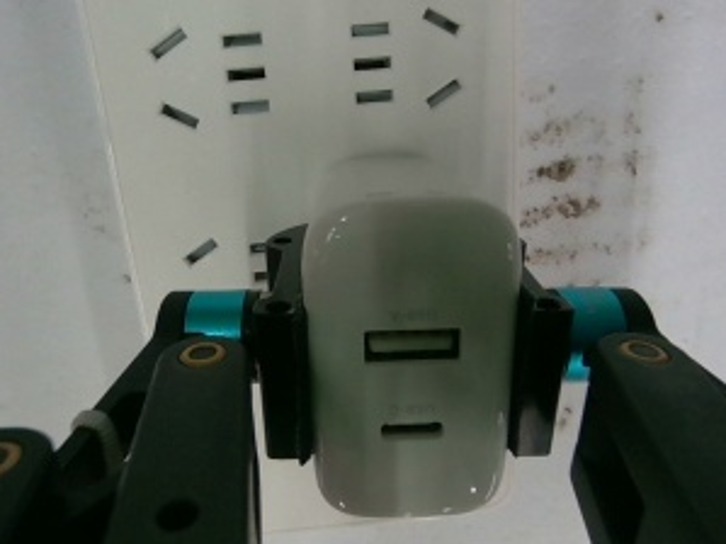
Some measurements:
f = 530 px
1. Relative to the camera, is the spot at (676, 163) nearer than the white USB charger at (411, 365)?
no
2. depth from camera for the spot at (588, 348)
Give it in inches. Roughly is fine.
4 inches
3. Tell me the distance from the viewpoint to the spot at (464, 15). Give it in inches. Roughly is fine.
4 inches
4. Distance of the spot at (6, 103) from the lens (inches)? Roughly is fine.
5 inches
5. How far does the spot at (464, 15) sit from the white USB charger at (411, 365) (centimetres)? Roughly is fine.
7 centimetres
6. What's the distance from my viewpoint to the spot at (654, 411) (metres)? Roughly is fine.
0.06 metres
